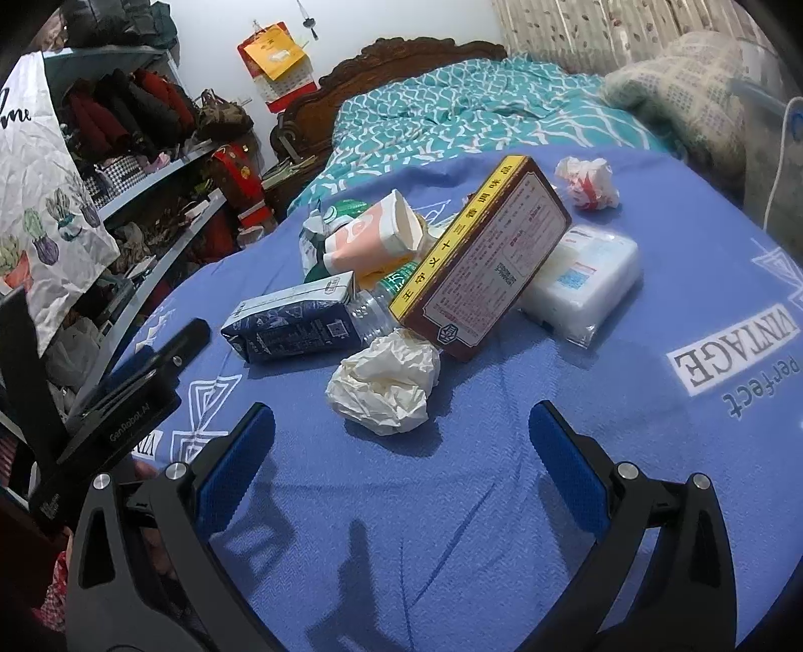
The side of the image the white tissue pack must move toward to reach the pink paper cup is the left.
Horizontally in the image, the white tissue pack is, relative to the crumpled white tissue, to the right.
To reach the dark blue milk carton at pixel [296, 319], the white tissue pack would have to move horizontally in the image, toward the left.
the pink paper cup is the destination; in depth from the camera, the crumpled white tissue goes farther
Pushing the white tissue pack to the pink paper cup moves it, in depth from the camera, farther
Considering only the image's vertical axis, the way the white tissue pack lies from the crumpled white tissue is up.
